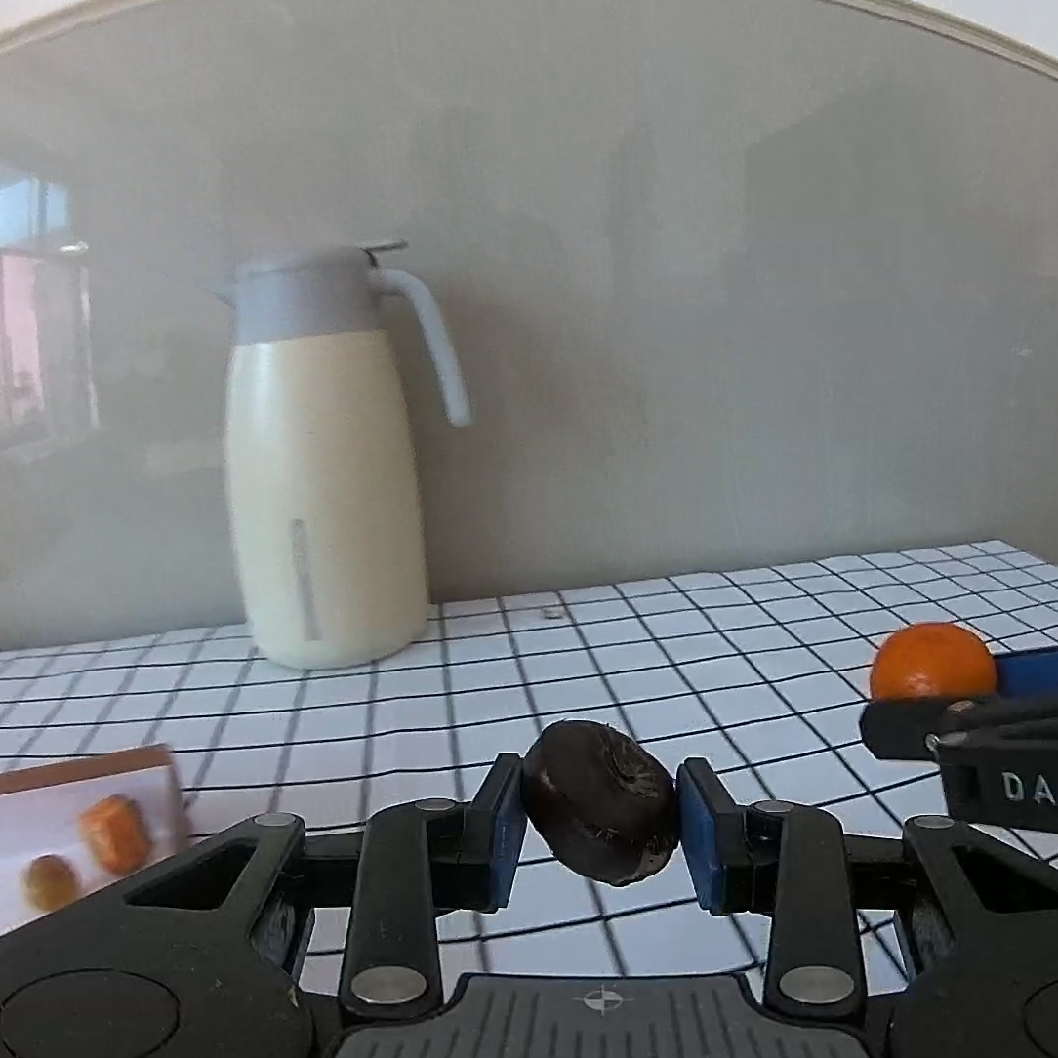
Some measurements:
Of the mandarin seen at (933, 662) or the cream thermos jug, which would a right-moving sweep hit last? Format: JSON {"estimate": "the mandarin"}
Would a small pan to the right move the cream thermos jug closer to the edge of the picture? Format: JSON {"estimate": "yes"}
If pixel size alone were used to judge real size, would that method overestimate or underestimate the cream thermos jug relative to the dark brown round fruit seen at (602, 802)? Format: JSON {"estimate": "underestimate"}
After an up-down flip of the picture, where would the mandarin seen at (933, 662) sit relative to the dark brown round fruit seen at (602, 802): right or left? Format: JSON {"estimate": "right"}
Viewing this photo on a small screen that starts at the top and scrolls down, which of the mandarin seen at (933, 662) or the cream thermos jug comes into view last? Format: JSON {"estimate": "the mandarin"}
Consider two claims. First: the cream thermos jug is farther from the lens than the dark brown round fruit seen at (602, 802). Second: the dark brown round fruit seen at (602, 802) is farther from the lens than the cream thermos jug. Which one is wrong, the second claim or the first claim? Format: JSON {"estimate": "the second claim"}
